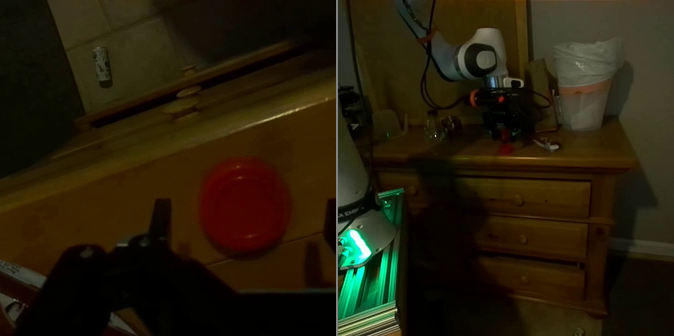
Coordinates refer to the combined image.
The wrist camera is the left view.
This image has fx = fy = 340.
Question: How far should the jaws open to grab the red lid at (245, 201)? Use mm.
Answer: 57 mm

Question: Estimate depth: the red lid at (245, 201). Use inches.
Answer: 8.0 in

